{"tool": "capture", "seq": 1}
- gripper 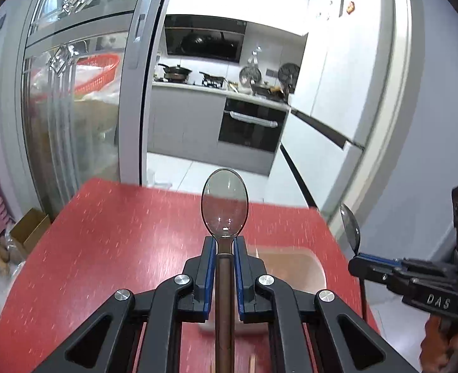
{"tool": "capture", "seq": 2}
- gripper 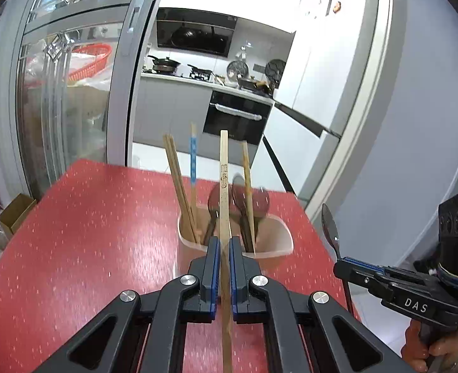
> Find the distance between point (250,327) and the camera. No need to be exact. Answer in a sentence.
Point (250,327) appears at a camera distance of 249 mm.
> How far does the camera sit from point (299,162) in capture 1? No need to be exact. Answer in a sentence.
The camera's distance to point (299,162) in capture 1 comes out to 957 mm.
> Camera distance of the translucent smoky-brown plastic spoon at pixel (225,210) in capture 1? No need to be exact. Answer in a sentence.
The scene depth at the translucent smoky-brown plastic spoon at pixel (225,210) in capture 1 is 125 mm.
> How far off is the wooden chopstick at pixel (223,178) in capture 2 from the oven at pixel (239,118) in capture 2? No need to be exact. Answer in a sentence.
In the real scene, the oven at pixel (239,118) in capture 2 and the wooden chopstick at pixel (223,178) in capture 2 are separated by 1810 mm, point to point.
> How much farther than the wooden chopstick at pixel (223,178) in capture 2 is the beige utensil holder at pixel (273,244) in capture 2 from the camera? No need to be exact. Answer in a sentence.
Relative to the wooden chopstick at pixel (223,178) in capture 2, the beige utensil holder at pixel (273,244) in capture 2 is further back by 143 mm.
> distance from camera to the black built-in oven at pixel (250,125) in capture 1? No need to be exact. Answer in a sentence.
The distance between the lens and the black built-in oven at pixel (250,125) in capture 1 is 1806 mm.
